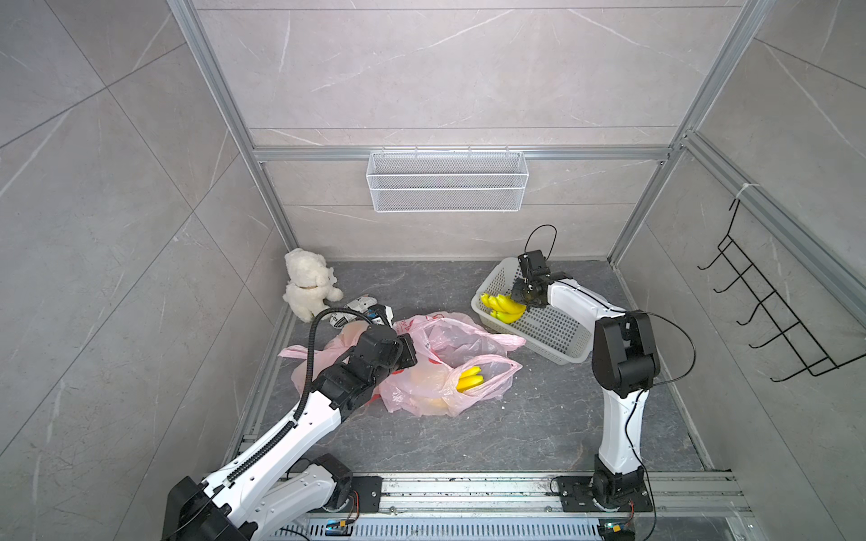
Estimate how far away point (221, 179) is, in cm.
83.3
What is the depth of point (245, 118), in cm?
88.2
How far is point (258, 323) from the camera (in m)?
1.016
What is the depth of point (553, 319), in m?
1.056
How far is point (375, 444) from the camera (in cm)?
82.3
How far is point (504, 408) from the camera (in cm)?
88.5
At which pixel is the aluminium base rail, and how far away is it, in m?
(432, 506), 0.742 m
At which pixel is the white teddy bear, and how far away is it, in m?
(310, 289), 0.997 m
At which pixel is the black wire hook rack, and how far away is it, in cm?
(782, 326), 65.9 cm
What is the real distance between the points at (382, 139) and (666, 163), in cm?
81.8
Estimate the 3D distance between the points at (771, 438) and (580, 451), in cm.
37.9
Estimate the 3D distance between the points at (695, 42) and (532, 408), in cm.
95.8
